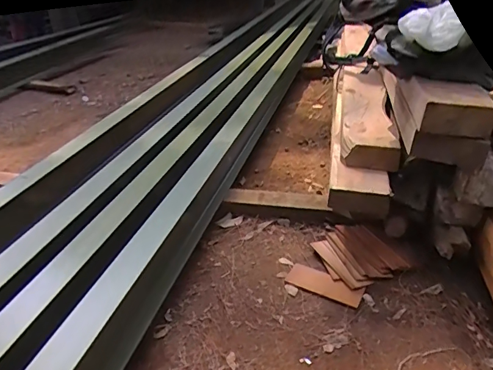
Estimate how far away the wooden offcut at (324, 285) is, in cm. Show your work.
Endpoints: (289, 271), (362, 298)
Actual span ≈ 21.1 cm
Span in the image = √((362 - 289)² + (298 - 271)²) = 78 px
Focal length ≈ 430 px
Depth = focal length × actual span / span in the image = 430 × 21.1 / 78 = 116.3 cm
